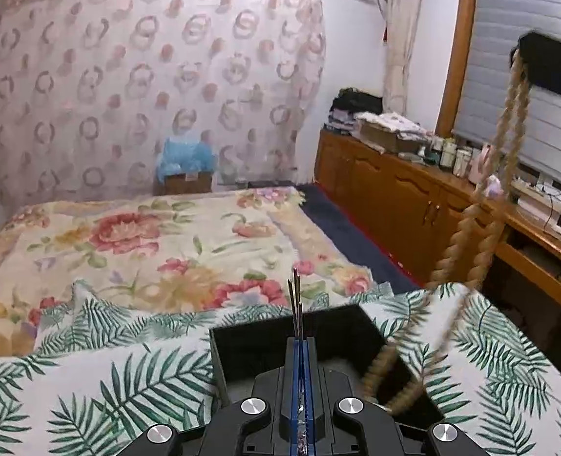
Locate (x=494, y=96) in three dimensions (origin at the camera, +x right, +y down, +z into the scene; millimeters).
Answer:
(1233, -847, 1333)

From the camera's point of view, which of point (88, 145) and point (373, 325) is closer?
point (373, 325)

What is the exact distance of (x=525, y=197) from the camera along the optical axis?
1196 millimetres

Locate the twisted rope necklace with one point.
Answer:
(466, 237)

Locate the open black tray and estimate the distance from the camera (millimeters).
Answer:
(262,350), 225 millimeters

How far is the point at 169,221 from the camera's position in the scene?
106.5 cm

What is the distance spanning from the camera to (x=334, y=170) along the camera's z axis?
6.852 ft

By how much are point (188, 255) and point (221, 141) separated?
1.257 meters

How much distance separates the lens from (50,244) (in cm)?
81.3

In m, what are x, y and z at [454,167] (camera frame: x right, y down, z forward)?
(0.980, -0.382, 1.495)

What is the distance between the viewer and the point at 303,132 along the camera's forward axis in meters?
2.163

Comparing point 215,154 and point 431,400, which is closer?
point 431,400

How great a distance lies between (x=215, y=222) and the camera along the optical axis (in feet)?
3.637

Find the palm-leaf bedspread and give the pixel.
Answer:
(57, 408)

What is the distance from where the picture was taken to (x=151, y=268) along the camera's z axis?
2.632 ft

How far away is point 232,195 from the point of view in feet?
4.362

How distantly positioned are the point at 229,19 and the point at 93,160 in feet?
4.009

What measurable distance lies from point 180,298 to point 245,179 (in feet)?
4.943

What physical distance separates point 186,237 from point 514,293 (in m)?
1.594

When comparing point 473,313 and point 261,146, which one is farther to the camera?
point 261,146
